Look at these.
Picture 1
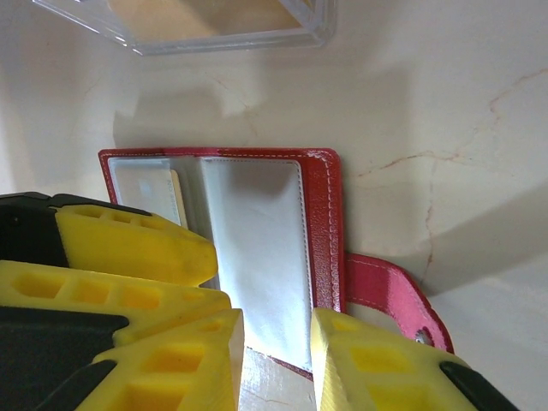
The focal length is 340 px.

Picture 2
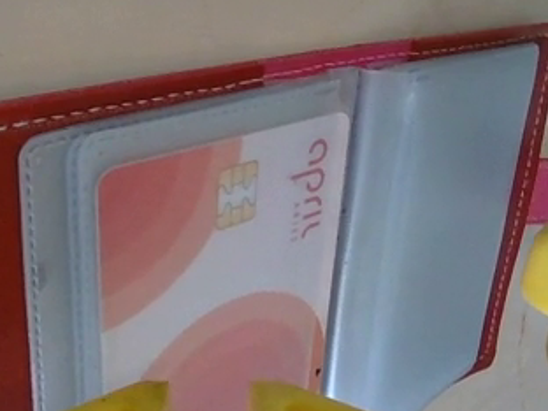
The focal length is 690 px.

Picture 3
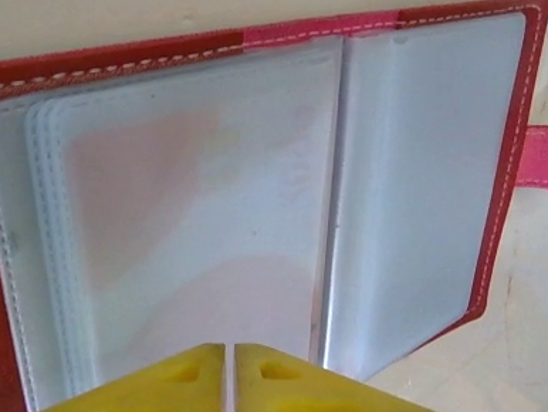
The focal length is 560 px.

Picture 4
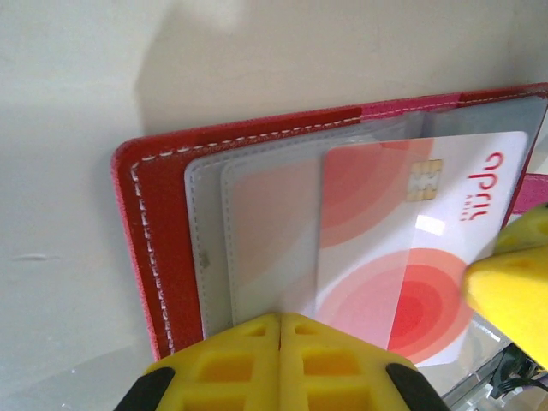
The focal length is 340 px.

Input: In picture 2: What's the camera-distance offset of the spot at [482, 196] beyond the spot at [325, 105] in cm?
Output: 5.4 centimetres
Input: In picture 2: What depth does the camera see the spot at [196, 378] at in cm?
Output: 12.7 centimetres
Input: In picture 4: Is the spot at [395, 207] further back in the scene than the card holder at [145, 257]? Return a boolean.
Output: true
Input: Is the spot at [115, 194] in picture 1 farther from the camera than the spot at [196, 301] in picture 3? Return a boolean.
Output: true
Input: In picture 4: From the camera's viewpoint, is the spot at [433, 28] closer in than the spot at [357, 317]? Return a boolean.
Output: true
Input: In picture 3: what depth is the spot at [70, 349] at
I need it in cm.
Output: 9.2 centimetres
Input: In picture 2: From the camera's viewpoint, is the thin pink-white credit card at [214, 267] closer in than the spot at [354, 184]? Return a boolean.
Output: true
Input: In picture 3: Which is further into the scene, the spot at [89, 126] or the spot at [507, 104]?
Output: the spot at [507, 104]
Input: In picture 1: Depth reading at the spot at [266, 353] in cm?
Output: 16.4 centimetres
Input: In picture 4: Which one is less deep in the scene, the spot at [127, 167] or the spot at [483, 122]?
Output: the spot at [127, 167]
